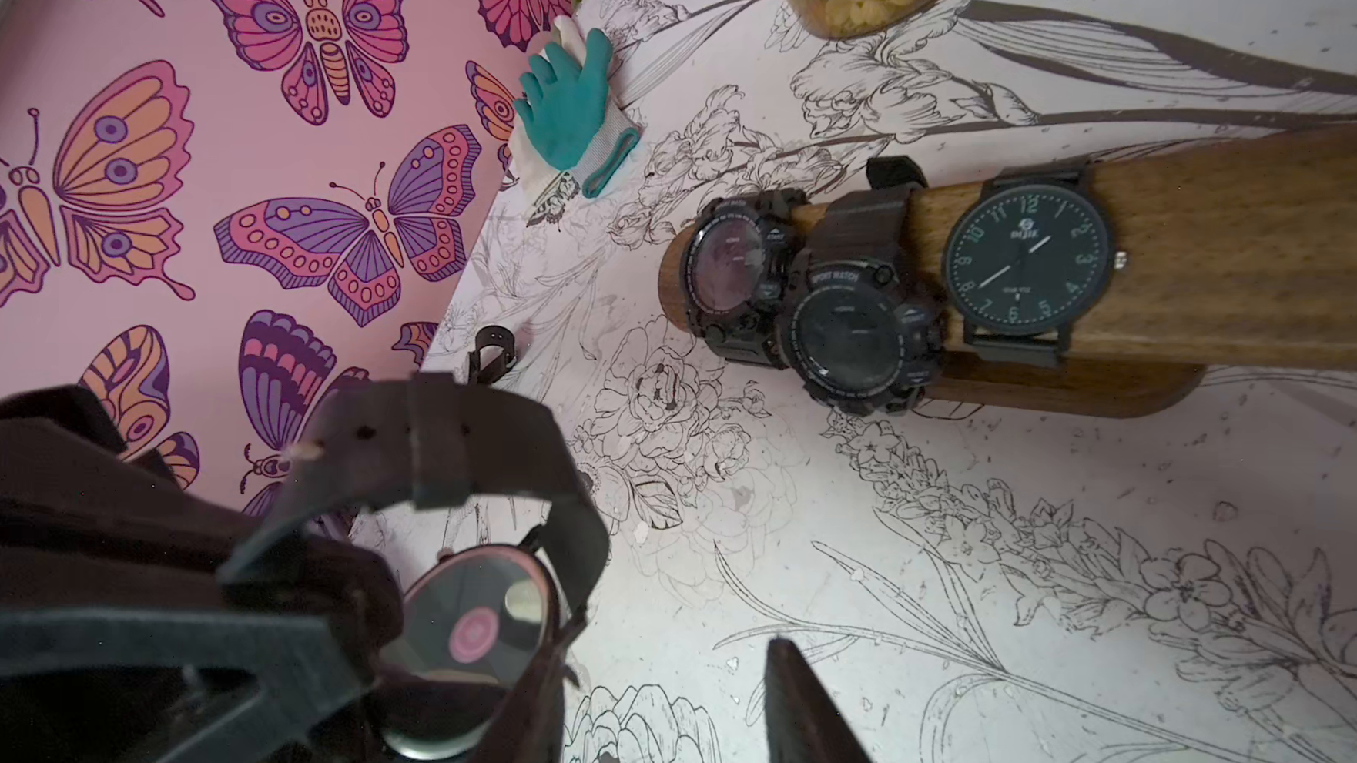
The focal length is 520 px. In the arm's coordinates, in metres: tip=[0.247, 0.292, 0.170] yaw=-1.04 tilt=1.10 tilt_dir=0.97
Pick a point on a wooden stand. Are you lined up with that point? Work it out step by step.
Wooden stand: pixel (1263, 229)
Going straight down, the gripper lands at: (925, 672)
Offset right in the image ~ 0.115 m
Offset up in the image ~ 0.085 m
Image right, in the arm's axes = (cos(yaw), sin(yaw)) = (cos(-1.04), sin(-1.04)) = (0.506, -0.862)
Image up, in the arm's axes = (-sin(yaw), cos(yaw)) = (0.862, 0.506)
Move = offset right * image right + offset up * image up = 0.115 * (0.506, -0.862) + 0.085 * (0.862, 0.506) = (0.131, -0.056) m
Target = tip + move = (0.247, 0.292) + (0.131, -0.056) = (0.378, 0.236) m
Distance to move = sqrt(0.131**2 + (-0.056)**2) = 0.142 m
Lined up (within 0.02 m)? 0.142 >= 0.02, so no
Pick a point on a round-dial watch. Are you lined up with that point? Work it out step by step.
Round-dial watch: pixel (1032, 259)
Going straight down, the gripper lands at: (925, 672)
Offset right in the image ~ 0.074 m
Offset up in the image ~ 0.096 m
Image right, in the arm's axes = (cos(yaw), sin(yaw)) = (cos(-1.04), sin(-1.04)) = (0.506, -0.862)
Image up, in the arm's axes = (-sin(yaw), cos(yaw)) = (0.862, 0.506)
Move = offset right * image right + offset up * image up = 0.074 * (0.506, -0.862) + 0.096 * (0.862, 0.506) = (0.120, -0.015) m
Target = tip + move = (0.247, 0.292) + (0.120, -0.015) = (0.367, 0.277) m
Distance to move = sqrt(0.120**2 + (-0.015)**2) = 0.121 m
Lined up (within 0.02 m)? 0.121 >= 0.02, so no
